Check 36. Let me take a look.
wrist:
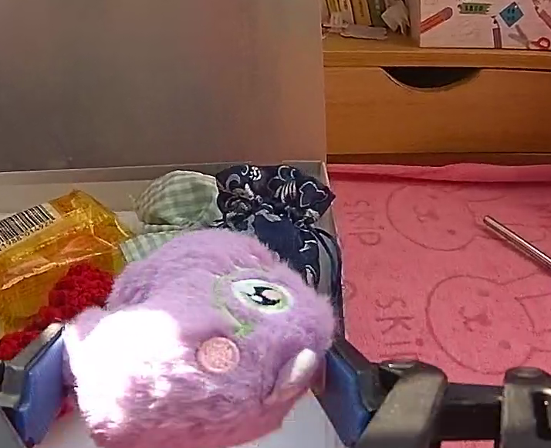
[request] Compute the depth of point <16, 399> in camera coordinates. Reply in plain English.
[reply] Looking through the camera, point <16, 399> is about 3.5 in away.
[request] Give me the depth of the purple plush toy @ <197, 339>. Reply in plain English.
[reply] The image puts the purple plush toy @ <197, 339> at a depth of 4.4 in.
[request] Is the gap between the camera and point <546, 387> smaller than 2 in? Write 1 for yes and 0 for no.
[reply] 0
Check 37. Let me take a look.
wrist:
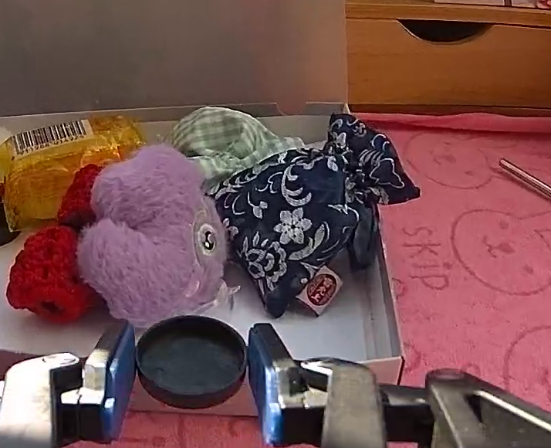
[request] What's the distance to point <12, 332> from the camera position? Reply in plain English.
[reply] The distance between the lens and point <12, 332> is 10.0 in.
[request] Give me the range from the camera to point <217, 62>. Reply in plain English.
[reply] The estimated depth of point <217, 62> from the camera is 15.7 in.
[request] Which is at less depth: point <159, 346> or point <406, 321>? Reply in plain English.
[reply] Comparing point <159, 346> with point <406, 321>, the nearer to the camera is point <159, 346>.
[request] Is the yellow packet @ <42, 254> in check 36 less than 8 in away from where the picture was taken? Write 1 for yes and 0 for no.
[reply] 0
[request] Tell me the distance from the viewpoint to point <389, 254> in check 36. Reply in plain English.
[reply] The distance between the camera and point <389, 254> in check 36 comes out to 13.8 in.
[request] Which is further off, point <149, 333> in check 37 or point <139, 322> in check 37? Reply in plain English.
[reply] Of the pair point <149, 333> in check 37 and point <139, 322> in check 37, the one farther out is point <139, 322> in check 37.
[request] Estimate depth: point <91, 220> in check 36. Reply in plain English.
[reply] Seen from the camera, point <91, 220> in check 36 lies at a depth of 12.0 in.
